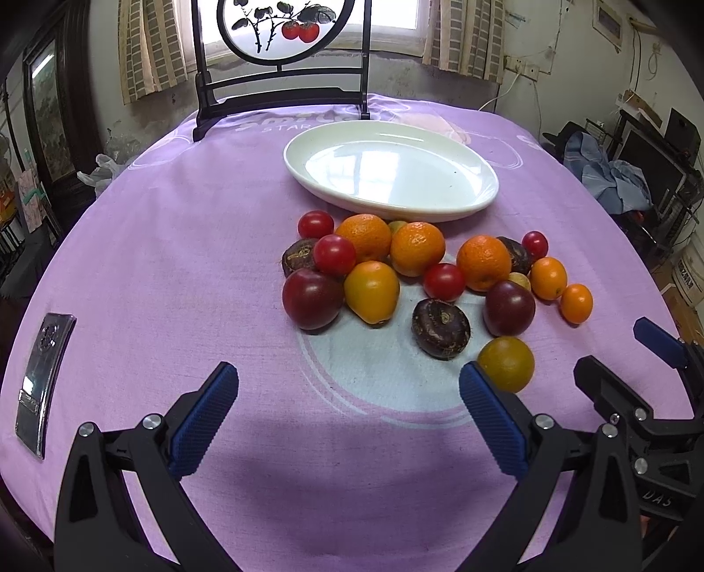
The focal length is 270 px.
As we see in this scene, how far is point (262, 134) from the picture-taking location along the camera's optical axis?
1.297ft

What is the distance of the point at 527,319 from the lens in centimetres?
15.8

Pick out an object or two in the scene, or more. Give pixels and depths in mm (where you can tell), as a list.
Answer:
- metal plate [42, 379]
- purple tablecloth [176, 273]: 211 mm
- empty white oval plate [480, 194]

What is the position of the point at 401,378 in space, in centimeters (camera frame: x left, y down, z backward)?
(-3.3, 5.6, -16.2)

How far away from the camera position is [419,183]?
0.298 meters

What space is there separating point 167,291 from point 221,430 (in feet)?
0.432

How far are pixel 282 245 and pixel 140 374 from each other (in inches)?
6.45

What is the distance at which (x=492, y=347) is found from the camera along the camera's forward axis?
5.77 inches

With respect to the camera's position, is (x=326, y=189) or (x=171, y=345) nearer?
(x=171, y=345)

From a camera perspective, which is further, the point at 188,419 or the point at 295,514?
the point at 295,514

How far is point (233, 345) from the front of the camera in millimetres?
173

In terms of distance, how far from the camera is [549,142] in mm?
937

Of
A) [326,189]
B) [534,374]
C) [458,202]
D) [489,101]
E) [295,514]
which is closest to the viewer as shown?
[295,514]

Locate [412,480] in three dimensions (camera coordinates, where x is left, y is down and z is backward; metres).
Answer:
(-0.036, 0.107, -0.121)

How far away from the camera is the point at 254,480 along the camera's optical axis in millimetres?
119

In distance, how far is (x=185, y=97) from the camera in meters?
0.848

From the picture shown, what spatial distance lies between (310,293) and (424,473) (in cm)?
12.8

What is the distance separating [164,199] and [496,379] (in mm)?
400
